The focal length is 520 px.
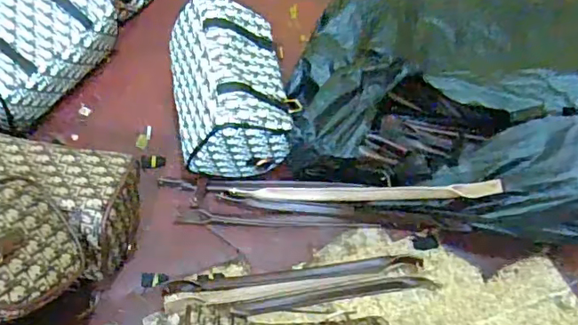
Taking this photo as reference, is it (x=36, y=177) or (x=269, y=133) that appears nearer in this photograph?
(x=36, y=177)

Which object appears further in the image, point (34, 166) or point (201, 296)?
point (201, 296)

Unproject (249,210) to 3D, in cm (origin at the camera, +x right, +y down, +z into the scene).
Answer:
(-5.5, 6.4, 68.9)

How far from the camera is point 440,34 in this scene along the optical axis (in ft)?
2.410

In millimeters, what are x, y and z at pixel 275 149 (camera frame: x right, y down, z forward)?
(-20, -16, 673)

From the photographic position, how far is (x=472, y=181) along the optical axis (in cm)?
65.3

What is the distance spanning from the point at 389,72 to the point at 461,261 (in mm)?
264

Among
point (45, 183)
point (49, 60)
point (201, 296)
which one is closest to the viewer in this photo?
point (45, 183)

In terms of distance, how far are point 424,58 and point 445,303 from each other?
12.29 inches

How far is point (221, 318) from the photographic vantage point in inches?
19.15

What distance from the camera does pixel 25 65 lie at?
0.666 meters

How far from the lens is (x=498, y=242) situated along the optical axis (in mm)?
702

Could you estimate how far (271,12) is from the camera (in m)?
0.953

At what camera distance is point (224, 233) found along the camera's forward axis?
67.6 cm

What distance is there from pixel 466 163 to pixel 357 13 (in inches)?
9.82

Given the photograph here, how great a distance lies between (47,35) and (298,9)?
445mm

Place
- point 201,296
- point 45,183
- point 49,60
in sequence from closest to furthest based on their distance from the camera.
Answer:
point 45,183
point 201,296
point 49,60

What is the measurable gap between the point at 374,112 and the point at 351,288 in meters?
0.223

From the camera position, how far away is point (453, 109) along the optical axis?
69.6 cm

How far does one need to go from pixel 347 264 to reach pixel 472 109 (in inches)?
9.75

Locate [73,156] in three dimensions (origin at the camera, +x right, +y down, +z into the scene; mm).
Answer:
(-242, -7, 560)

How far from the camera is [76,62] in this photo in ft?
2.365

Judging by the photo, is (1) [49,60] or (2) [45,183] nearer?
(2) [45,183]
